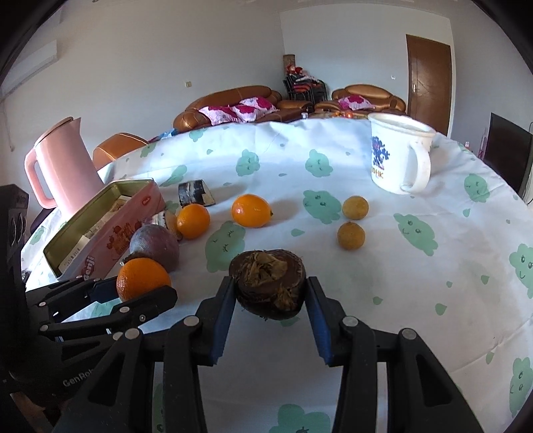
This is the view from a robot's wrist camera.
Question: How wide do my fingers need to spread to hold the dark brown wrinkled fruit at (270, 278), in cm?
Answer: 3.9 centimetres.

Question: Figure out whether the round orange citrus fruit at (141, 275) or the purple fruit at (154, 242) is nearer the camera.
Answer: The round orange citrus fruit.

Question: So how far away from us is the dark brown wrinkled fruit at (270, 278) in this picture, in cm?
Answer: 10.8 centimetres.

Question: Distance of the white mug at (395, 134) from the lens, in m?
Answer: 0.190 metres.

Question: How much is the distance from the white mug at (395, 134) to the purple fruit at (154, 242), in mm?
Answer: 283 millimetres.

